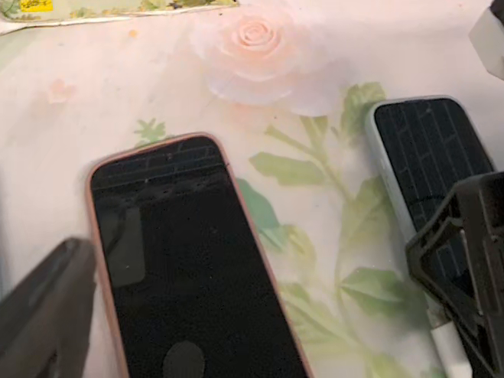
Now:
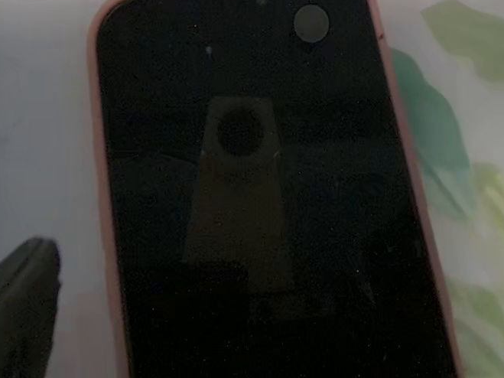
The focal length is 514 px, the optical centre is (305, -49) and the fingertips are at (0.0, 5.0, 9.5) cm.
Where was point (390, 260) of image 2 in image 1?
[243, 262]
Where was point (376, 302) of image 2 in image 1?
[242, 289]
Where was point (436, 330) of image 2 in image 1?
[273, 301]
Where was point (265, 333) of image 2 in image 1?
[186, 311]
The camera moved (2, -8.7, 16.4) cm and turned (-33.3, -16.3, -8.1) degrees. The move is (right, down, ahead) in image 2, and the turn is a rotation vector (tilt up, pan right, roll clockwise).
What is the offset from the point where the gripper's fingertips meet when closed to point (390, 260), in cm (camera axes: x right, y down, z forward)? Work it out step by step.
Same point in image 1: (243, 262)
Lens distortion: small
Without the rotation = (243, 262) rotated by (33.3, 16.3, 8.1) degrees = (375, -69)
Disparity in y = -69 - 260 = -329 px
Pixels from centre = -69 - (-49) = -20 px
Depth = (focal length * move down - pixels from centre * move ahead) / disparity = (514 * (-8.7) - (-20) * 16.4) / (-329) = (-4471.8 - (-328)) / (-329) = -4143.8 / (-329) = 12.6 cm
Right of the camera ≈ 2.1 cm
Down from the camera ≈ 7.0 cm
From the fingertips = (right, down, depth) - fingertips = (2.1, 7.0, 12.6) - (0.0, 5.0, 9.5) = (2.1, 2.0, 3.1) cm
Between the fingers? no
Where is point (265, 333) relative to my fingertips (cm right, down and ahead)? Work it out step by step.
Same point in image 1: (186, 311)
Lens distortion: small
Without the rotation = (186, 311) rotated by (33.3, 16.3, 8.1) degrees = (325, -45)
Disparity in y = -45 - 333 = -378 px
Pixels from centre = -45 - (-49) = 4 px
Depth = (focal length * move down - pixels from centre * move ahead) / disparity = (514 * (-8.7) - 4 * 16.4) / (-378) = (-4471.8 - 65.6) / (-378) = -4537.4 / (-378) = 12.0 cm
Right of the camera ≈ -0.9 cm
Down from the camera ≈ 8.3 cm
From the fingertips = (right, down, depth) - fingertips = (-0.9, 8.3, 12.0) - (0.0, 5.0, 9.5) = (-0.9, 3.3, 2.5) cm
Between the fingers? no
